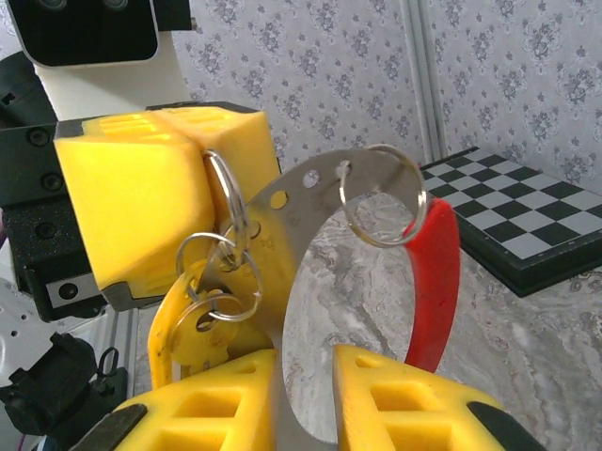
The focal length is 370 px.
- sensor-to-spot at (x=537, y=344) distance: 38.4cm
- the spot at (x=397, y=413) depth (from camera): 6.1cm
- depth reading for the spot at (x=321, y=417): 38.9cm
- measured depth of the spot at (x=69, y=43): 12.0cm
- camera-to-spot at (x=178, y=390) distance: 7.0cm
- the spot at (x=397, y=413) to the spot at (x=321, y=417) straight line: 37.1cm
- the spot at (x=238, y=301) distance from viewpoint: 7.9cm
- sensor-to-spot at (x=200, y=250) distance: 7.6cm
